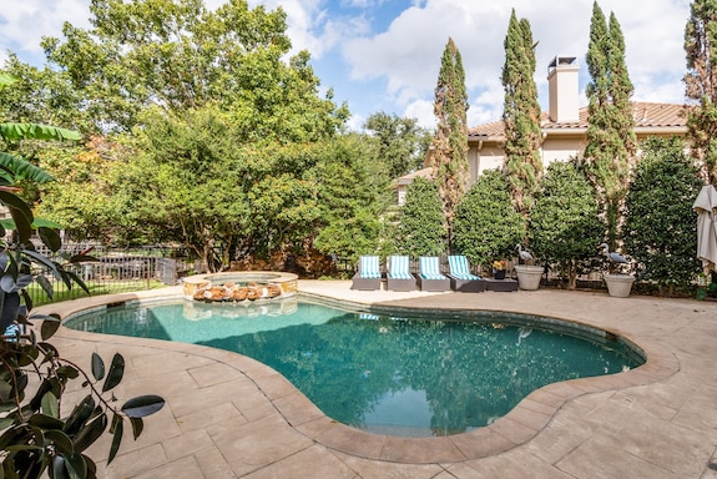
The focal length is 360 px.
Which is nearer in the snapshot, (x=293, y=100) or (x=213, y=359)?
(x=213, y=359)

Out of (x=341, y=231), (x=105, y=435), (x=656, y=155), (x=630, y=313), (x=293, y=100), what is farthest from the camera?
(x=293, y=100)

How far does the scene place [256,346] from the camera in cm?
750

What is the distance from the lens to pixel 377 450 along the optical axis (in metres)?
3.21

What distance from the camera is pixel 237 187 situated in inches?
545

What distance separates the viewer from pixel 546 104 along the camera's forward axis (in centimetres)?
1859

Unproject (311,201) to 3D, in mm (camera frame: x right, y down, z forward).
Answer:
(-1839, -1504, 14236)

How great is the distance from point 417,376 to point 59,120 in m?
22.2

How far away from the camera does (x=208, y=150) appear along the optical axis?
531 inches

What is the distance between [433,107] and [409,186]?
3.88m

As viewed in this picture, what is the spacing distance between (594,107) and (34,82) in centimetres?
2487

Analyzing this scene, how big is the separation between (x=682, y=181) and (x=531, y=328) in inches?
262

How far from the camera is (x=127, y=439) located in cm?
354

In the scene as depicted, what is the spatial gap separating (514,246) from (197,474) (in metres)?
12.0

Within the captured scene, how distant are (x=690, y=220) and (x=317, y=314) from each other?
1079cm

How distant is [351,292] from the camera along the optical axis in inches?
456

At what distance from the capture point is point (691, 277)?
32.5 ft

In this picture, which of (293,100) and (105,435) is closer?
(105,435)

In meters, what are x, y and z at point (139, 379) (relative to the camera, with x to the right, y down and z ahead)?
(-2.84, 1.82, 4.86)

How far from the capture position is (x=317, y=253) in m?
16.1

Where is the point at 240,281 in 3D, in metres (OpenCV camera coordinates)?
(-4.12, 1.45, 12.86)

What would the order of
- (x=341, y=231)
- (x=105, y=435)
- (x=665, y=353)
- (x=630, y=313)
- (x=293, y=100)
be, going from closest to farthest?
(x=105, y=435)
(x=665, y=353)
(x=630, y=313)
(x=341, y=231)
(x=293, y=100)

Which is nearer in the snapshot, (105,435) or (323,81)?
(105,435)
